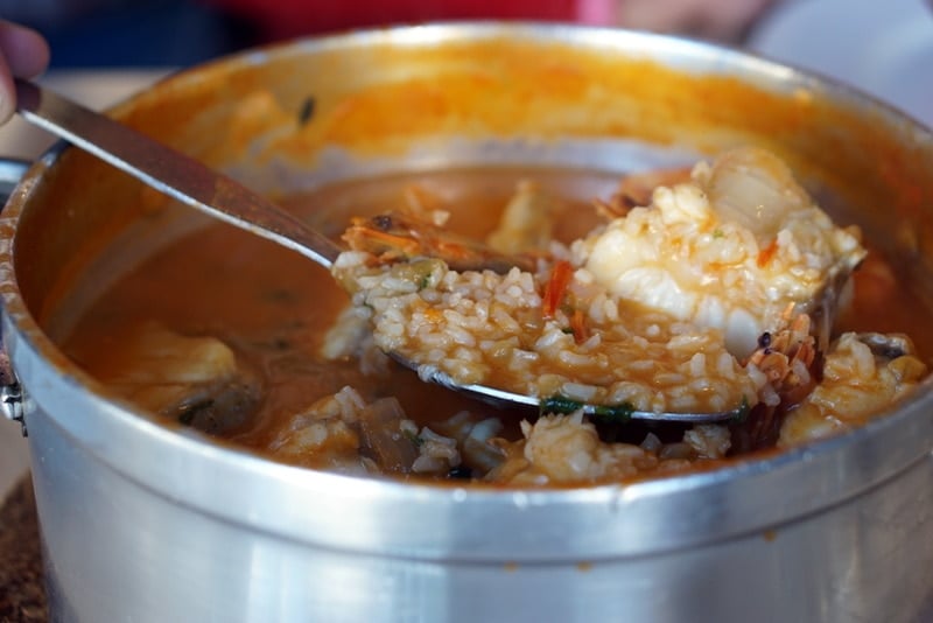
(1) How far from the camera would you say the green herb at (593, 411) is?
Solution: About 0.353 m
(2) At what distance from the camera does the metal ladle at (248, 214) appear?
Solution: About 0.404 m
